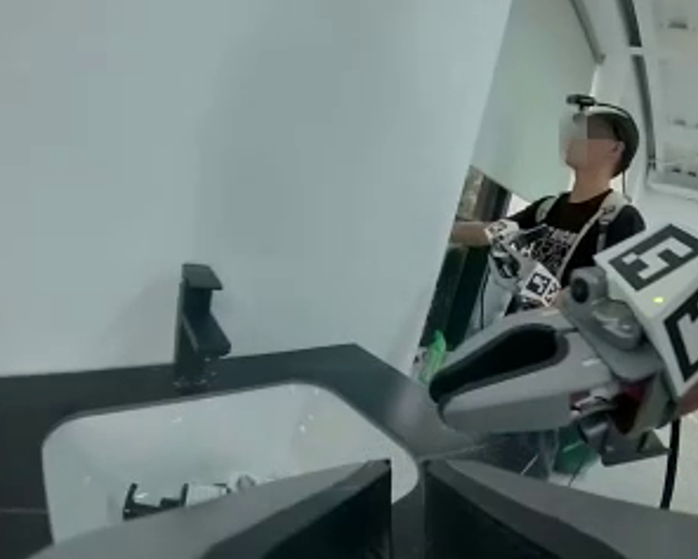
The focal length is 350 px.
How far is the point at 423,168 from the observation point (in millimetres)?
781

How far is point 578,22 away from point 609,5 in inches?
7.27

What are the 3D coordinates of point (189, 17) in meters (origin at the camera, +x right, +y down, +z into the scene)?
(-0.227, -0.353, 0.418)

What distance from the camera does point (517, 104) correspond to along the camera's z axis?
1283 mm

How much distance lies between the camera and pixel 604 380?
0.534ft

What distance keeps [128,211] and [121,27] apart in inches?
9.41

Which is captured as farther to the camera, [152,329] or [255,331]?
[255,331]

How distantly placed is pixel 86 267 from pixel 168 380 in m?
0.197

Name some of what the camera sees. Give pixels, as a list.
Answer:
- bottles [185,496]

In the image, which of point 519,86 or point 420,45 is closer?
point 420,45

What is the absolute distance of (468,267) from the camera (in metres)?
1.651

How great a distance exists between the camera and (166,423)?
0.457 metres

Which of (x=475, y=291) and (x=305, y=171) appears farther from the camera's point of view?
(x=475, y=291)

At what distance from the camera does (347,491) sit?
0.087 m

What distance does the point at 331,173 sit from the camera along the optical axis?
642 mm

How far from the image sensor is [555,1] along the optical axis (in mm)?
1210

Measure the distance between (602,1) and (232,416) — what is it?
7.445 feet

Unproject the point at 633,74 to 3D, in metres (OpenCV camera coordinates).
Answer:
(1.906, -1.482, 1.807)
